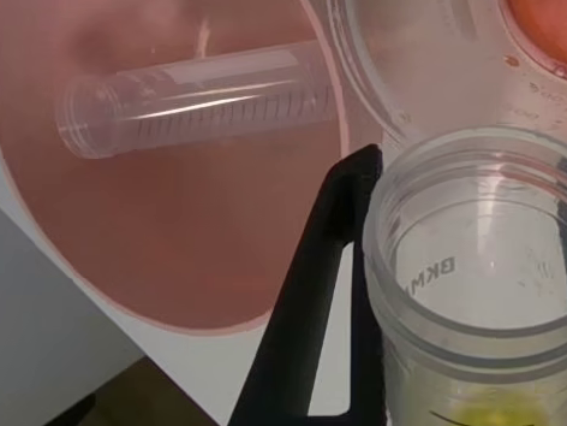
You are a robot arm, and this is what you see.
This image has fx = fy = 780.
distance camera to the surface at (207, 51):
12.5 inches
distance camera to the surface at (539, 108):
10.2 inches
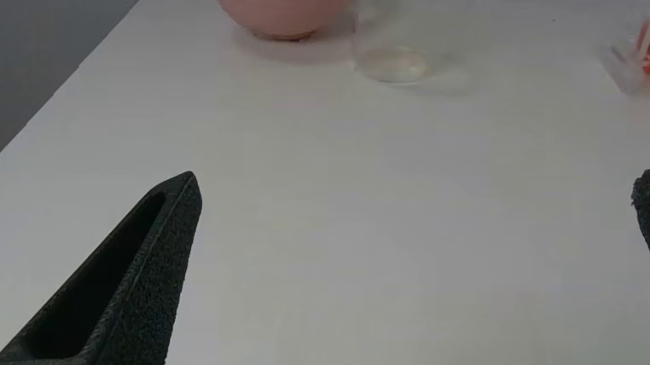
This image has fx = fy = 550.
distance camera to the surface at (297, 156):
16.0 inches
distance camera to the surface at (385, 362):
10.7 inches
